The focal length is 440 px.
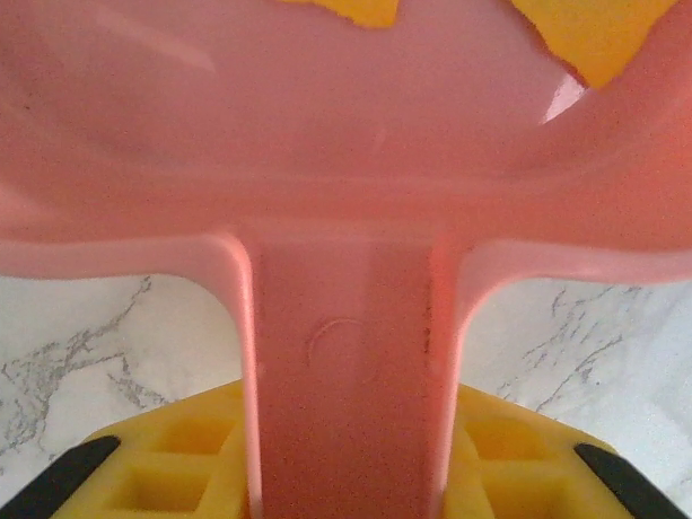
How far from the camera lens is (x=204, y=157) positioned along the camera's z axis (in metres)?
0.080

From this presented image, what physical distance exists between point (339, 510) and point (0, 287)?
3.11 inches

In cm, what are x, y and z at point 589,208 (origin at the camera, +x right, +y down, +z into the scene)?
(3.8, -0.8, 6.8)

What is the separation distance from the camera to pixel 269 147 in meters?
0.080

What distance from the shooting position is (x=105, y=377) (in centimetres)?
9.9

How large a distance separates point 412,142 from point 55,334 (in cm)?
8.4

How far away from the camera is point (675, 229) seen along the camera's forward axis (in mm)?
57

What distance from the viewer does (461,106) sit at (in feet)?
0.265

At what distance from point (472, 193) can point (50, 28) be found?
7.6cm

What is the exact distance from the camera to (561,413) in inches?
4.60

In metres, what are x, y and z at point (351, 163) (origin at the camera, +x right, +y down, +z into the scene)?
(0.001, -0.018, 0.082)

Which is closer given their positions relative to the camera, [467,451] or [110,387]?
[467,451]

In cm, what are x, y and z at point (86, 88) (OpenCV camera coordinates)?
(-4.5, -3.0, 7.5)

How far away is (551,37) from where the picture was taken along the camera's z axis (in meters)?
0.076

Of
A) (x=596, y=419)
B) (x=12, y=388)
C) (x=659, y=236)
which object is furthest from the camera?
(x=596, y=419)

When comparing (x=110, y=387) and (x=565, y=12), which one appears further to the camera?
(x=110, y=387)

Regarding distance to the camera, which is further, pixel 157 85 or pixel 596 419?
pixel 596 419

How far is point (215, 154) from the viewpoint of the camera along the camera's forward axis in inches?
3.13

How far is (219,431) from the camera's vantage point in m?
0.071

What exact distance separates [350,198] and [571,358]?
0.074 metres

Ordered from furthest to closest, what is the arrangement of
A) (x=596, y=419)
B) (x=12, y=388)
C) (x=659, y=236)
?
(x=596, y=419)
(x=12, y=388)
(x=659, y=236)

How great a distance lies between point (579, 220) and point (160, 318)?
8.1cm

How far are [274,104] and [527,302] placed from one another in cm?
6.9
